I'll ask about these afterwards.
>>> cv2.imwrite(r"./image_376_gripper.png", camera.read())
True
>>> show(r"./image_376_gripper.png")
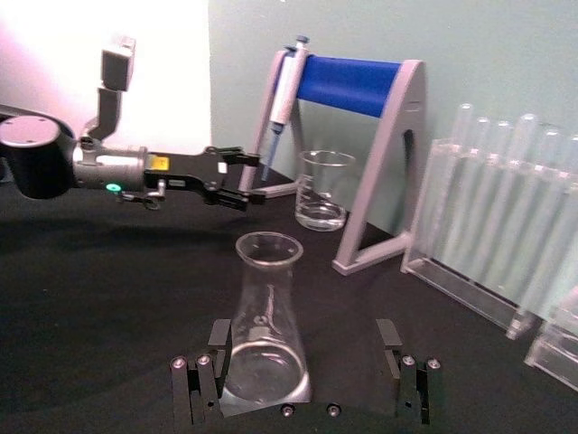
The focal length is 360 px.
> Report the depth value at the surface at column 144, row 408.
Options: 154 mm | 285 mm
285 mm
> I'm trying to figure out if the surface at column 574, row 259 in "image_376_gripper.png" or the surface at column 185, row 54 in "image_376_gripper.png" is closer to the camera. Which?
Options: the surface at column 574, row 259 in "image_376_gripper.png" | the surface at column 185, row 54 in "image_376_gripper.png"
the surface at column 574, row 259 in "image_376_gripper.png"
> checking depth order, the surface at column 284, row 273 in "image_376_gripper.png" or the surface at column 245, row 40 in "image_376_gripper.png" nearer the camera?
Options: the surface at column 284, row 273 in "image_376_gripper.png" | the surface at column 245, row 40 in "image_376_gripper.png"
the surface at column 284, row 273 in "image_376_gripper.png"
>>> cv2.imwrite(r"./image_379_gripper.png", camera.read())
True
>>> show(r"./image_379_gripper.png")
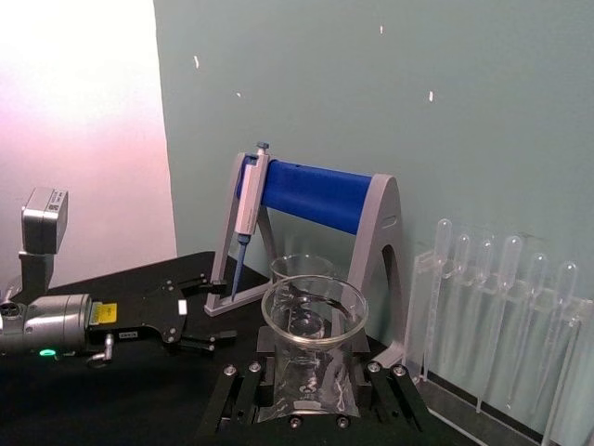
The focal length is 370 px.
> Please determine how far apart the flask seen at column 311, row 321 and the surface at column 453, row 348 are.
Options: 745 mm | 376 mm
376 mm
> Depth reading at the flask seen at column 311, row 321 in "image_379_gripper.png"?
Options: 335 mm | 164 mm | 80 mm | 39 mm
164 mm
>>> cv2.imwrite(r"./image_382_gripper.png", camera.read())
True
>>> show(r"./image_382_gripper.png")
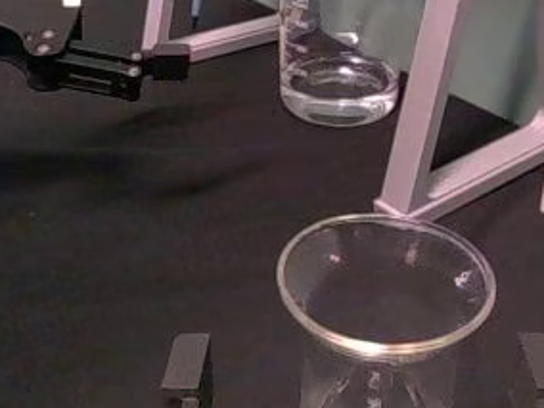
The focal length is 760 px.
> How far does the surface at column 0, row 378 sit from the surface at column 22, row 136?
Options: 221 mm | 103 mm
221 mm
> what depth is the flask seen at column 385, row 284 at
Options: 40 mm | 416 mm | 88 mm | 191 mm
191 mm
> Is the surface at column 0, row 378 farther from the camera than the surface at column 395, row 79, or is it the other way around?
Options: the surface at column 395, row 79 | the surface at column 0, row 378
the surface at column 395, row 79
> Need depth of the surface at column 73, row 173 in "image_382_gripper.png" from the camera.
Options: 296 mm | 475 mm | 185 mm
475 mm
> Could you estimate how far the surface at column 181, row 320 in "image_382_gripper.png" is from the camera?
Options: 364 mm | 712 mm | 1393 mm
364 mm
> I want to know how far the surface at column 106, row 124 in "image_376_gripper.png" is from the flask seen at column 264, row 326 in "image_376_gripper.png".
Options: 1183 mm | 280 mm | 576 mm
280 mm
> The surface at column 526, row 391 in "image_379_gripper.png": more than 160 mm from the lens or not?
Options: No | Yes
Yes
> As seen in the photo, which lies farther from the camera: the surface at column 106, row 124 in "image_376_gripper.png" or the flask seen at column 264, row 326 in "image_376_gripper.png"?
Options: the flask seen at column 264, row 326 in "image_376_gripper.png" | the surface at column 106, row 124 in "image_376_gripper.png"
the surface at column 106, row 124 in "image_376_gripper.png"
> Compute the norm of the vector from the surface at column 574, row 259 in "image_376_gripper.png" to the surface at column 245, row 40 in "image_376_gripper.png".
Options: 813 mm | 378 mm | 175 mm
813 mm
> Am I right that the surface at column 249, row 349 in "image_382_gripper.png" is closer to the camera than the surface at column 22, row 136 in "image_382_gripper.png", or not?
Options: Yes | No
Yes
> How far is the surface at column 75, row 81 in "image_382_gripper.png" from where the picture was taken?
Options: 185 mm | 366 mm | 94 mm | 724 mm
366 mm
